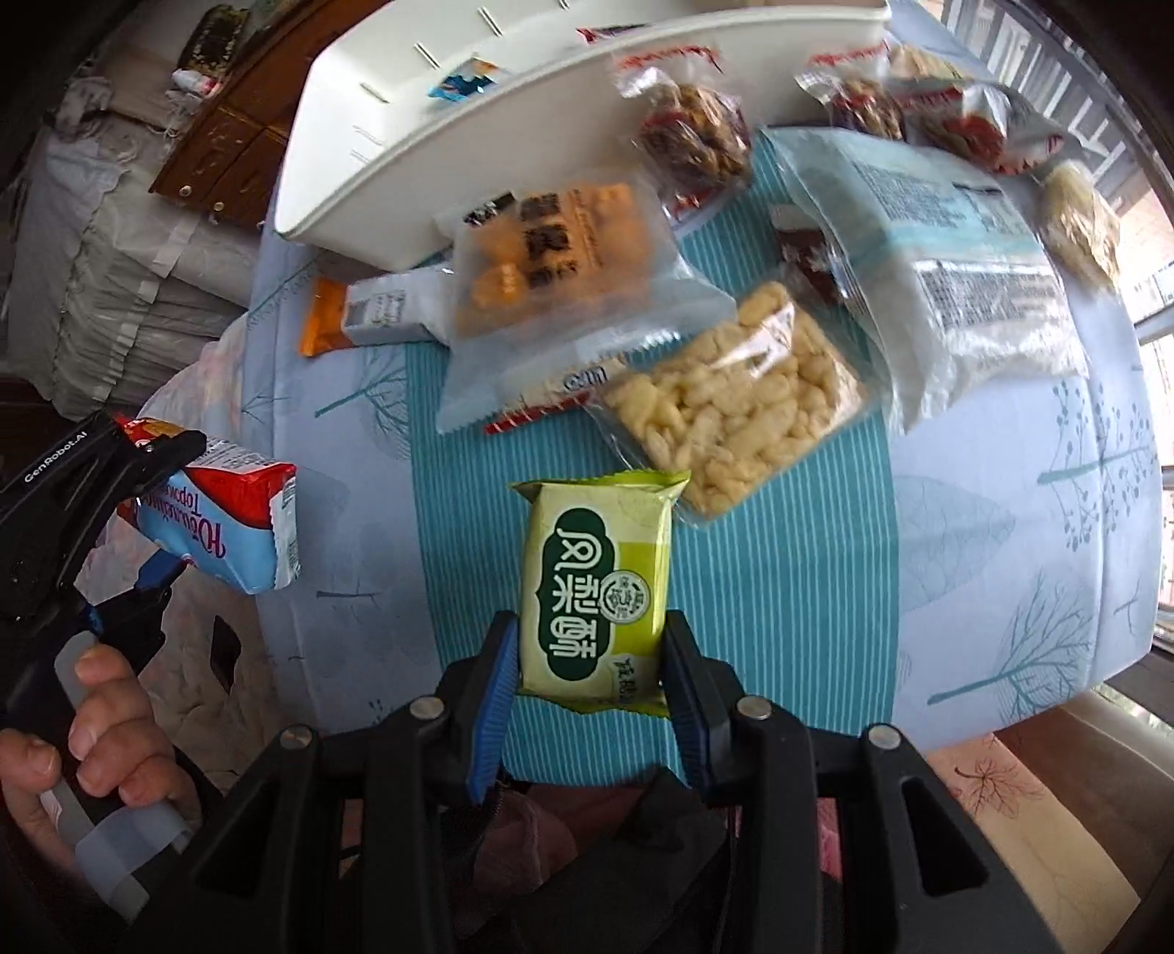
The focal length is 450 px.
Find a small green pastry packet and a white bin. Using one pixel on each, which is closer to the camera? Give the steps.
Small green pastry packet: pixel (599, 588), depth: about 10.9 cm
White bin: pixel (470, 140), depth: about 13.2 cm
Compare the depths: 10.9 < 13.2
Answer: small green pastry packet
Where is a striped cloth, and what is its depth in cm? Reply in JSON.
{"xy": [771, 573], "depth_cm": 17.2}
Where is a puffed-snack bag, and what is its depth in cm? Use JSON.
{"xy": [727, 412], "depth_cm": 15.6}
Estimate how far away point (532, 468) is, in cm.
20.3
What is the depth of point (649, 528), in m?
0.110
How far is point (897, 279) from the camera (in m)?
0.146
